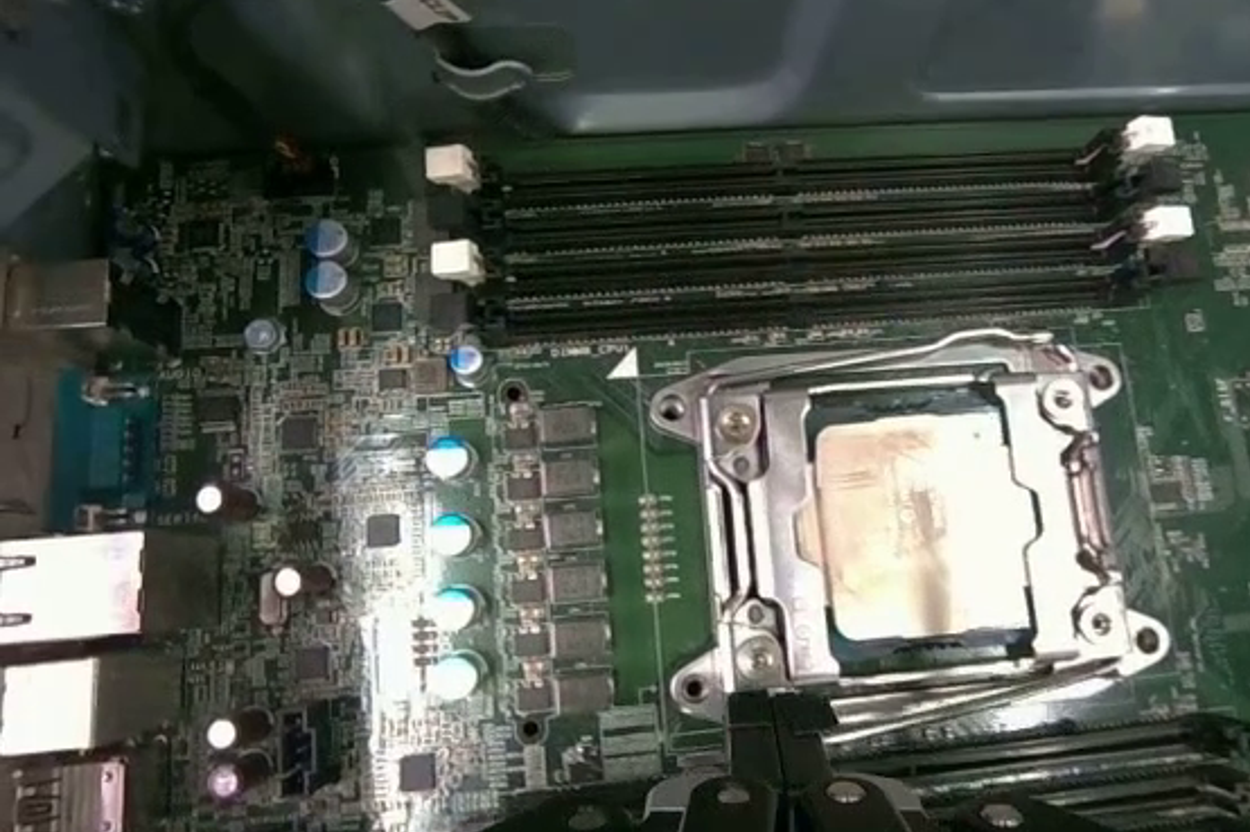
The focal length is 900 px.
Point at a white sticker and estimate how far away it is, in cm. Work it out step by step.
Pixel: (423, 10)
Opposite edges: (389, 2), (468, 20)
Span in the image = √((468 − 389)² + (20 − 2)²) = 81 px
True span ≈ 1.3 cm
Distance = focal length × true span ÷ span in the image = 900 × 1.3 ÷ 81 = 14.4 cm
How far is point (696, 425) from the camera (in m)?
0.185
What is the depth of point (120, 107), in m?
0.147
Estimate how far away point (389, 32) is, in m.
0.159
